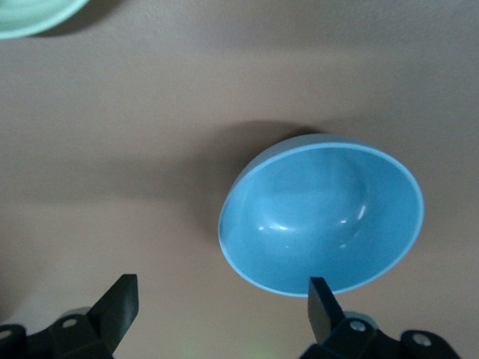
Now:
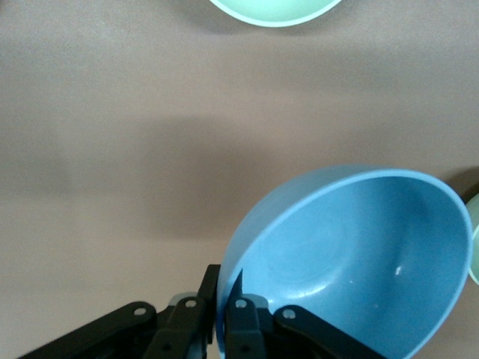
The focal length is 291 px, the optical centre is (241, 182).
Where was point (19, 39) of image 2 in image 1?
[175, 18]
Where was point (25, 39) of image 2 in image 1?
[184, 17]
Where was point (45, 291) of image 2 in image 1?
[167, 307]
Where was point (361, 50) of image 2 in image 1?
out of view
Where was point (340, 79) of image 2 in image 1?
out of view
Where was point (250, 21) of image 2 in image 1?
out of view
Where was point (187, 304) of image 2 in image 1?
on the gripper
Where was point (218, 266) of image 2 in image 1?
on the gripper
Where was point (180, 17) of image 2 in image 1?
out of view
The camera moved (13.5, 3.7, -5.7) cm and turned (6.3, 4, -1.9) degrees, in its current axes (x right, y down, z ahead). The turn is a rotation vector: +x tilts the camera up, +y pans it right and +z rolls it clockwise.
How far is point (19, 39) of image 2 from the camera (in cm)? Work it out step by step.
In image 1: (175, 18)
Lens distortion: small
Without the rotation = (175, 18) rotated by (-6.3, -4, 1.9) degrees = (162, 53)
Shift in x = 162 - 19 = 143 px
Pixels from centre = 162 - 241 = -79 px
Depth = (focal length · move right - pixels from centre · move ahead) / shift = (291 · 13.5 - (-79) · (-5.7)) / 143 = (3928.5 - 450.3) / 143 = 3478.2 / 143 = 24.3 cm
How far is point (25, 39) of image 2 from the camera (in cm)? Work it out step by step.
In image 1: (184, 17)
Lens distortion: small
Without the rotation = (184, 17) rotated by (-6.3, -4, 1.9) degrees = (171, 53)
Shift in x = 171 - 25 = 146 px
Pixels from centre = 171 - 241 = -70 px
Depth = (focal length · move right - pixels from centre · move ahead) / shift = (291 · 13.5 - (-70) · (-5.7)) / 146 = (3928.5 - 399) / 146 = 3529.5 / 146 = 24.2 cm
